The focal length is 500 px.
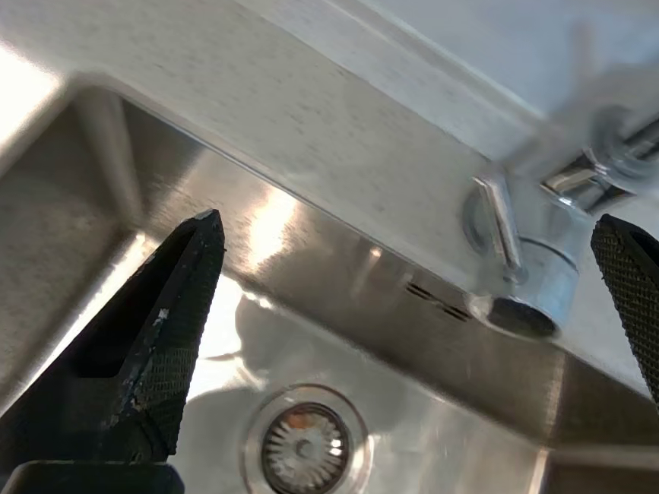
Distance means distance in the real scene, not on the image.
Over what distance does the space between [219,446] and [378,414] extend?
0.149 metres

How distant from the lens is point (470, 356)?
389 mm

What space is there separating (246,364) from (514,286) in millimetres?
310

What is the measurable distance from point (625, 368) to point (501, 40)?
8.89 inches

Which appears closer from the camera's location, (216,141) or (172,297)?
(172,297)

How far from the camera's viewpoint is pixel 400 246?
300 mm

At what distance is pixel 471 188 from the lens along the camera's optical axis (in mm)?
323

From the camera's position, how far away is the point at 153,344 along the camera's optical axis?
3.29 inches

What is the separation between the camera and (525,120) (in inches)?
12.07

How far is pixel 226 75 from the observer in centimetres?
30.0

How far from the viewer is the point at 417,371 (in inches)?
18.76

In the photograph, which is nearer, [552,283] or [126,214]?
[552,283]

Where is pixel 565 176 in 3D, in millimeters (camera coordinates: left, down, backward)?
(-114, -34, -230)

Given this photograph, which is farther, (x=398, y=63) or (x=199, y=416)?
(x=199, y=416)

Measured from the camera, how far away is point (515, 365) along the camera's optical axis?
364 millimetres

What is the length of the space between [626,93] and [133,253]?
414 mm

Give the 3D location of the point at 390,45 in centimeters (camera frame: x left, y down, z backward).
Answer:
(-3.7, -12.3, -30.0)

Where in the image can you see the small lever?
[501, 227]
